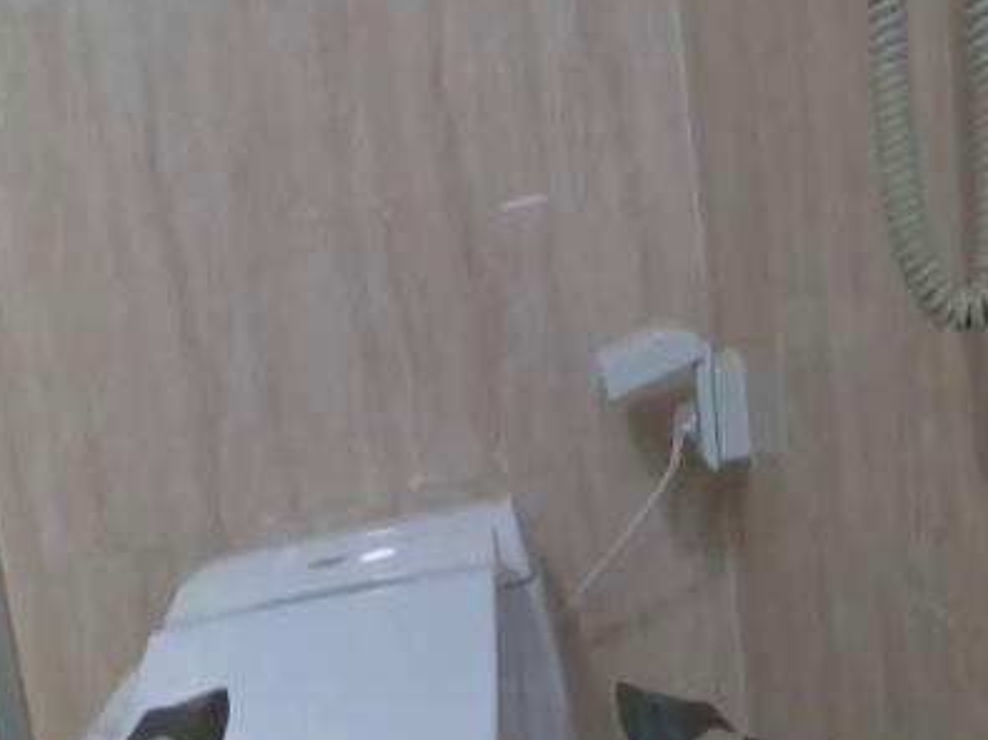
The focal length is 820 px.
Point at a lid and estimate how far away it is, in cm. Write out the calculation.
Pixel: (473, 538)
Edge pixels: (186, 583), (521, 540)
Apparent span = sqrt((521 - 186)^2 + (583 - 540)^2) = 338 px
Physical span ≈ 40.5 cm
Distance = focal length * physical span / apparent span = 820 * 40.5 / 338 = 98.3 cm
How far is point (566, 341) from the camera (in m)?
1.12
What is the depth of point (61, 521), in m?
1.24
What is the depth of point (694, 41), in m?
1.01
